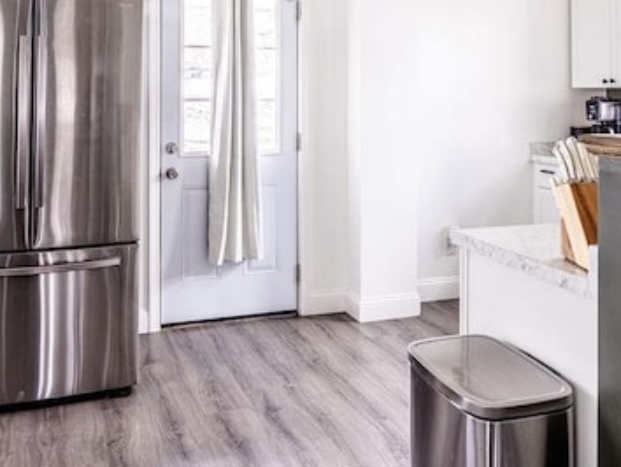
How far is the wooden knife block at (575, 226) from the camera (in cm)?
175.2
